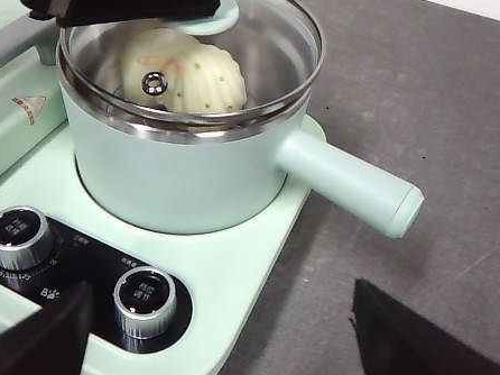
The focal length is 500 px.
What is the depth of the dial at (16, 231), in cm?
28.9
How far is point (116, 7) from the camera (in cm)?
26.3
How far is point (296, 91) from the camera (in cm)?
27.9
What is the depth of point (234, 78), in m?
0.315
